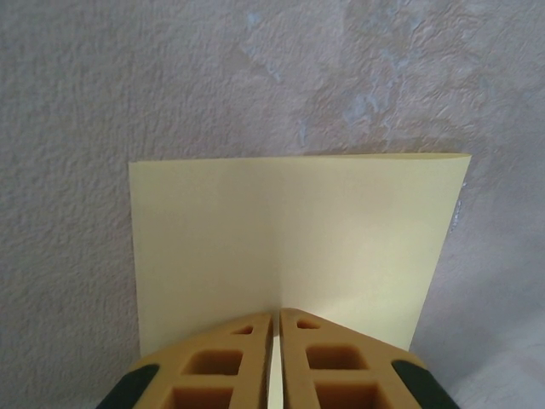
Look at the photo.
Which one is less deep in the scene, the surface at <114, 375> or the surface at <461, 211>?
the surface at <114, 375>

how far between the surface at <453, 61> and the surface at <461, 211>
54 mm

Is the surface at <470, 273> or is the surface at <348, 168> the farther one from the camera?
the surface at <470, 273>

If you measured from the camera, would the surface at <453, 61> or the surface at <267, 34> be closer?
the surface at <267, 34>

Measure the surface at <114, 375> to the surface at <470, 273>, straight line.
136 mm

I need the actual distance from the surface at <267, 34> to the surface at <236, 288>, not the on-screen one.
57 mm

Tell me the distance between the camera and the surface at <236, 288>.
82 mm

